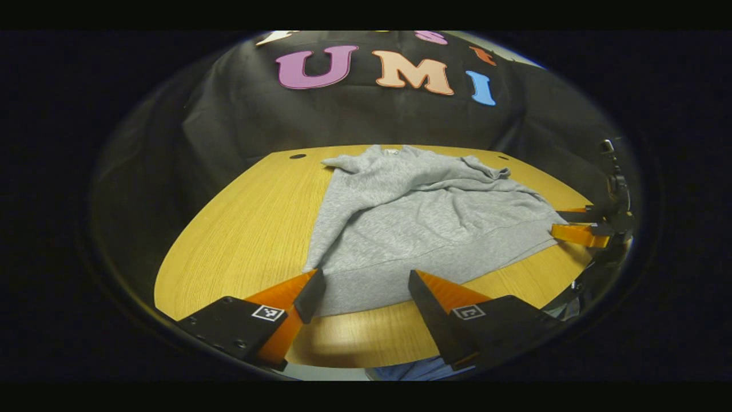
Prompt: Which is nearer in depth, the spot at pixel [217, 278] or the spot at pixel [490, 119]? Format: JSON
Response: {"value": "spot at pixel [217, 278]"}

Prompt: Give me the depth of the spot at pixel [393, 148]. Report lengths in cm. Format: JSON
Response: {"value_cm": 67.5}

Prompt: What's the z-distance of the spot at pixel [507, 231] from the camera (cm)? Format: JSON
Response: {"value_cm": 19.8}

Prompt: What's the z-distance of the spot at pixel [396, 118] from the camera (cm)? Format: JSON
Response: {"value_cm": 68.6}

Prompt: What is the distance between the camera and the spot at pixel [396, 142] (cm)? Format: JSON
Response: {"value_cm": 75.5}

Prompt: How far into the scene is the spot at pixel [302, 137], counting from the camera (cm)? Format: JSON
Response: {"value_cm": 70.7}

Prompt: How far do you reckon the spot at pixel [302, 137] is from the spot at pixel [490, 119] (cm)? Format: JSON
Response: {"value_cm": 89.5}

